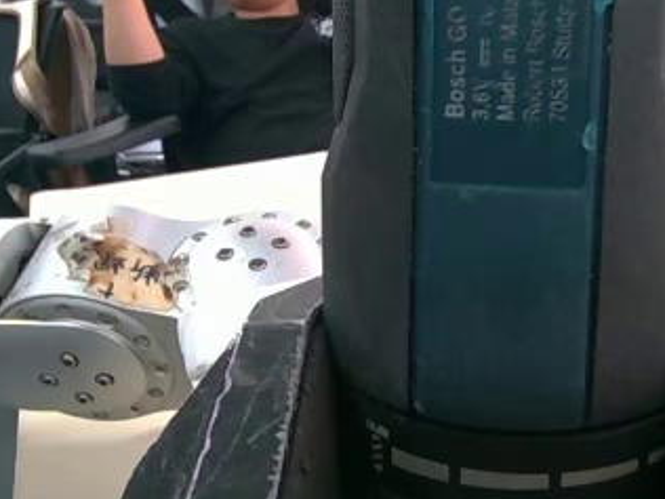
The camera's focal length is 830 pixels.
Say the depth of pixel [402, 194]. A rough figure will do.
That's 7 cm.
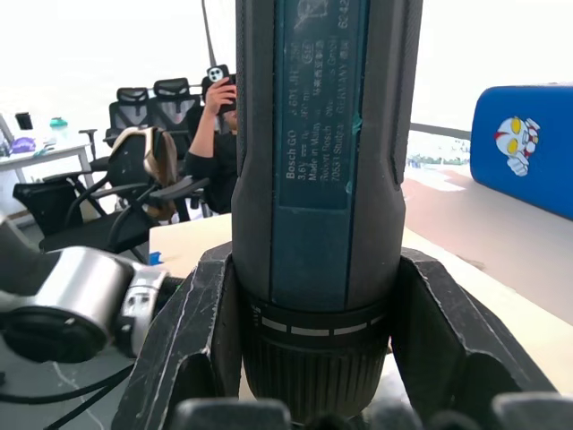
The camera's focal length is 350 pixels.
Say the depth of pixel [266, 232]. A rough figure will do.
That's 7 cm.
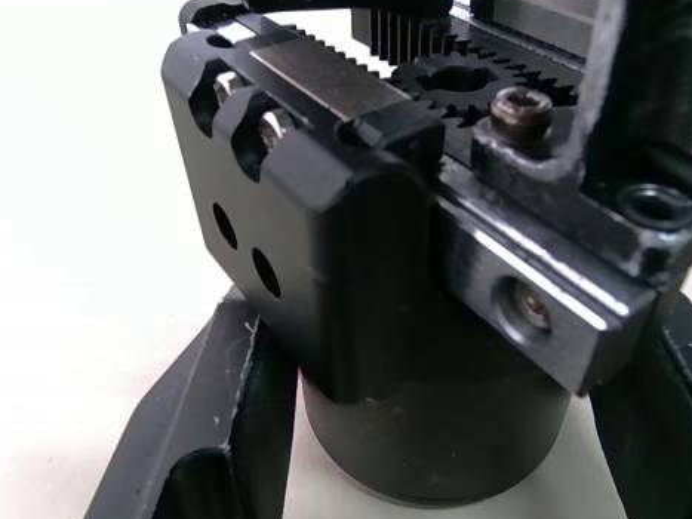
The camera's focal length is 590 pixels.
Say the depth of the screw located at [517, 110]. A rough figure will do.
That's 6 cm.
